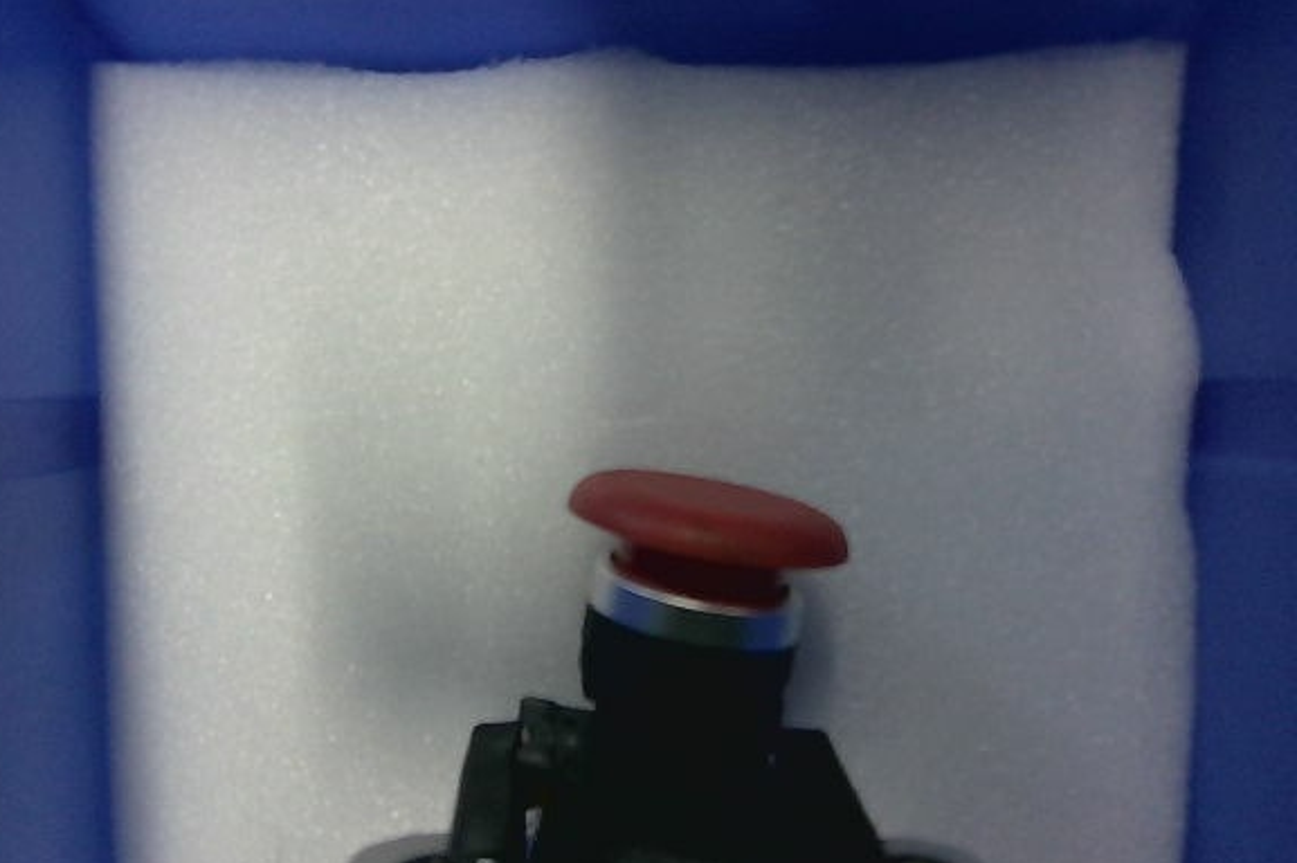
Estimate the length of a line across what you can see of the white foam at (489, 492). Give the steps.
Actual span ≈ 17.0 cm
Edges: (108, 499), (1182, 480)
Span in pixels = √((1182 − 108)² + (499 − 480)²) = 1074 px
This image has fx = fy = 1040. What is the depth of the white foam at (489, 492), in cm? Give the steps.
Distance from the camera = focal length × actual span ÷ span in pixels = 1040 × 17.0 ÷ 1074 = 16.5 cm
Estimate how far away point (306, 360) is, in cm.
16.8
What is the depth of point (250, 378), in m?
0.168
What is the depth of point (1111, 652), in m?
0.163
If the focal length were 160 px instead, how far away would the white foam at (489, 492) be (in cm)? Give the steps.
Distance from the camera = focal length × actual span ÷ span in pixels = 160 × 17.0 ÷ 1074 = 2.5 cm
